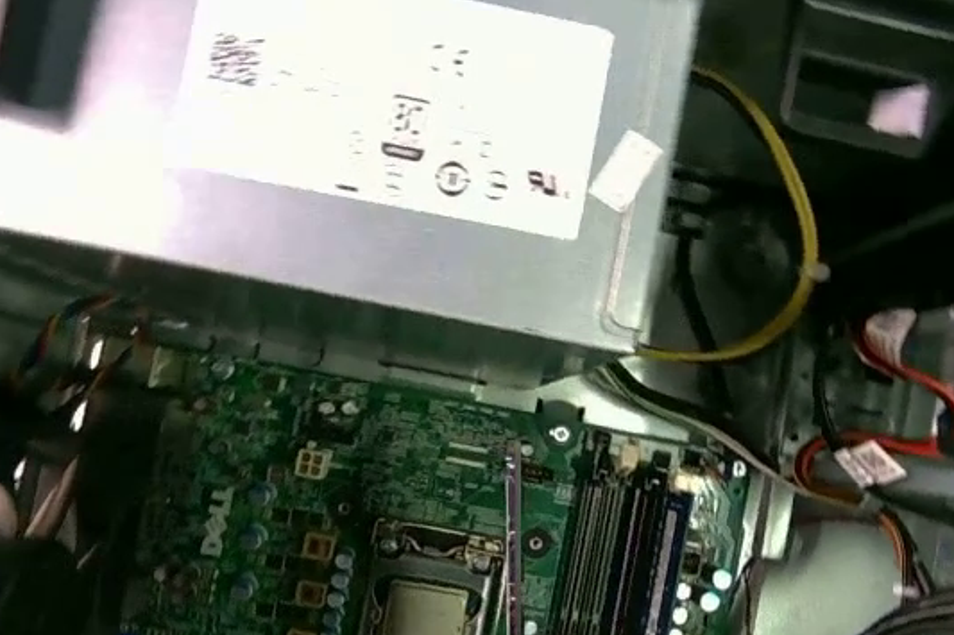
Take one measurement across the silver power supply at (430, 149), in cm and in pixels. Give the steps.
True span ≈ 11.2 cm
Opposite edges: (77, 101), (666, 182)
Span in pixels = sqrt((666 - 77)^2 + (182 - 101)^2) = 595 px
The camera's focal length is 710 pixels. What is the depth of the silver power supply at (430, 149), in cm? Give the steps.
Depth = focal length * true span / span in pixels = 710 * 11.2 / 595 = 13.4 cm
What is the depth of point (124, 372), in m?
0.235
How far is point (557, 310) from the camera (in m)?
0.136
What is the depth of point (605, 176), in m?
0.137
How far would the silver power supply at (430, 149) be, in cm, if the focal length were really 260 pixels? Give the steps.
Depth = focal length * true span / span in pixels = 260 * 11.2 / 595 = 4.9 cm
